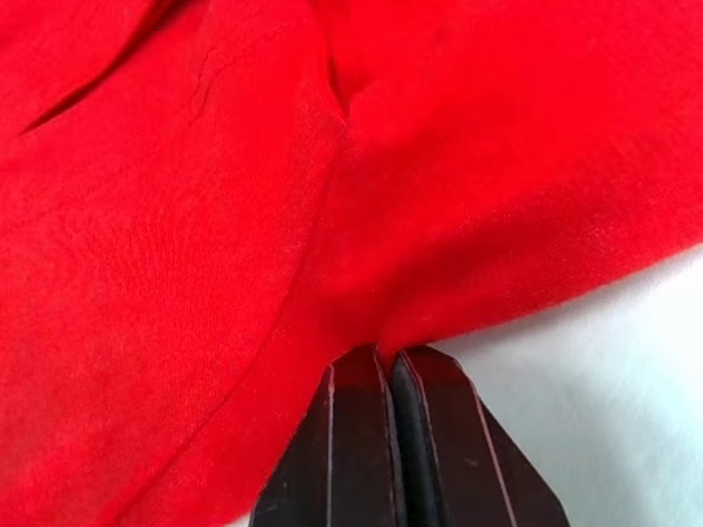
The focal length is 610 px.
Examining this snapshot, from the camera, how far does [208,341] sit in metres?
0.110

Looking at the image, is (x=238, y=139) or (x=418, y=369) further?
(x=238, y=139)

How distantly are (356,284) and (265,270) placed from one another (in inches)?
0.86

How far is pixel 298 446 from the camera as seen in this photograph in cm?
6.8

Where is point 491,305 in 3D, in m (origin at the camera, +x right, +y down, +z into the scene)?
(0.019, 0.006, 0.084)

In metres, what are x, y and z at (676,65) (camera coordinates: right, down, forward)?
(0.040, -0.024, 0.074)

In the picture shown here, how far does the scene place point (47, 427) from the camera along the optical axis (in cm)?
11.7

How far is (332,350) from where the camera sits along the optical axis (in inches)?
3.84

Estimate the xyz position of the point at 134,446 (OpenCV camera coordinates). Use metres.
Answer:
(-0.040, 0.034, 0.111)

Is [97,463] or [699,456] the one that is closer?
[699,456]

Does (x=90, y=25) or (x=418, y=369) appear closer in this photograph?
(x=418, y=369)

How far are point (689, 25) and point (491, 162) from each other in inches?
1.13

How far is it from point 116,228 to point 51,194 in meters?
0.025

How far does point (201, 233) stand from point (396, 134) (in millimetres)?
46

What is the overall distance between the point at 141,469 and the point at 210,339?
0.090ft

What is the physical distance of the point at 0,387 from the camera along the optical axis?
4.95 inches

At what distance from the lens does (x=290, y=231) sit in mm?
105

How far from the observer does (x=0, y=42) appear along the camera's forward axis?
0.493 feet

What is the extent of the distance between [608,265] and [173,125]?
9.3 cm

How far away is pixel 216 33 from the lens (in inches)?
4.82

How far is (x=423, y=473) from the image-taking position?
2.51 inches
